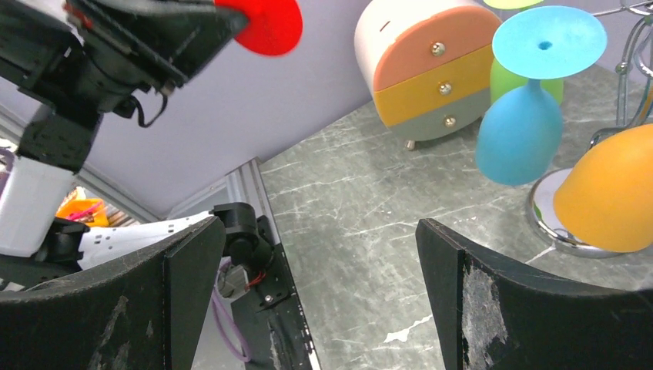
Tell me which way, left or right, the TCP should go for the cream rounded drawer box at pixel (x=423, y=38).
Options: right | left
right

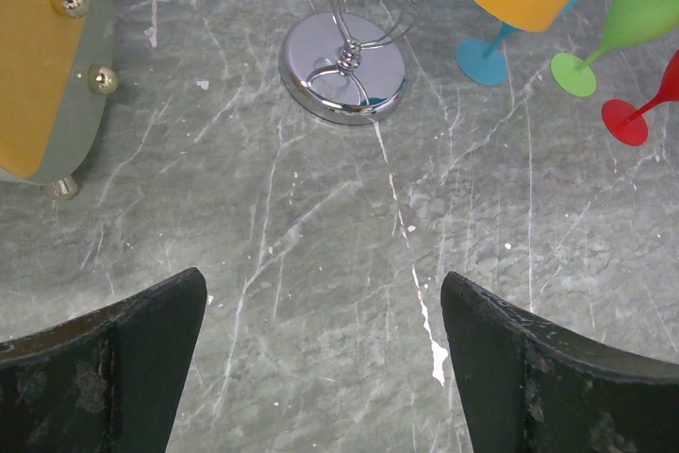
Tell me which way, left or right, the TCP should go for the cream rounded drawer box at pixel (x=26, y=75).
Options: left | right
left

